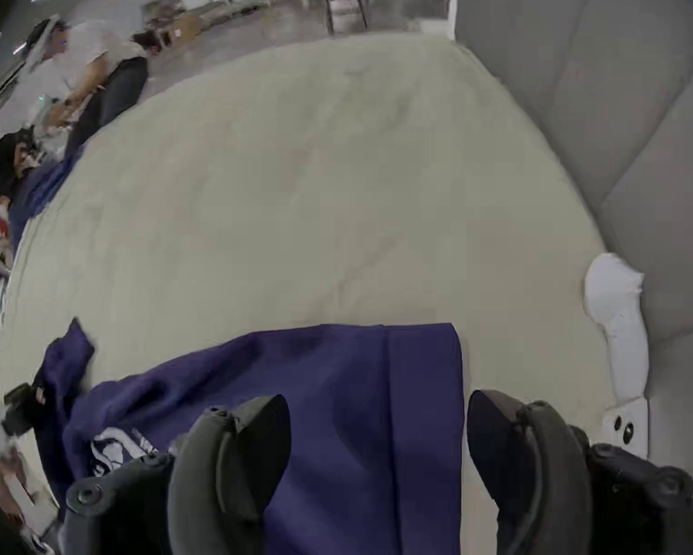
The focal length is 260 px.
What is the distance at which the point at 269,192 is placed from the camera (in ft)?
0.843

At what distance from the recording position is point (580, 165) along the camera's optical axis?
0.196 meters

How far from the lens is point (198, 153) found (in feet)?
1.035

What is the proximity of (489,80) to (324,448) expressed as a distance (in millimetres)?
559

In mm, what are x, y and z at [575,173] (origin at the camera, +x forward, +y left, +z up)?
(209, -266, 127)

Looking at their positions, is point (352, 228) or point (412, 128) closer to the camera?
point (352, 228)

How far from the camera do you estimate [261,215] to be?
0.246 meters

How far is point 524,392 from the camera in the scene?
0.492ft

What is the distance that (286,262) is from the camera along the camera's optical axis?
220 mm

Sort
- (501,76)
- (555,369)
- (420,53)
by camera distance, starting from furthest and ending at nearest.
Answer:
(420,53) > (501,76) > (555,369)

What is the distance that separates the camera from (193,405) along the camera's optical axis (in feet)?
0.600

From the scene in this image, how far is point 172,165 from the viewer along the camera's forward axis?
0.318m

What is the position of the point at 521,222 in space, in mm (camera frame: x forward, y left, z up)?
(204, -164, 53)

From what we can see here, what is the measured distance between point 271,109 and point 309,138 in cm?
11.9

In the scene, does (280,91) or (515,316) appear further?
(280,91)

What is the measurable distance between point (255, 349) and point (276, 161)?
0.678 feet

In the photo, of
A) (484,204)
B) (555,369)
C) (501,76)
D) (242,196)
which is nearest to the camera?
(555,369)

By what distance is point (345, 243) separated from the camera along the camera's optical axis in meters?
0.219

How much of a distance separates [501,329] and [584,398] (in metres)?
0.102

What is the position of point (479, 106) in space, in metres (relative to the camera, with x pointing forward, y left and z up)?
(0.285, -0.182, 0.247)

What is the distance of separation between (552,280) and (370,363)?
17.3cm

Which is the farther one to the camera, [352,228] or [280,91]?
[280,91]

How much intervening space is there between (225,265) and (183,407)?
134 millimetres
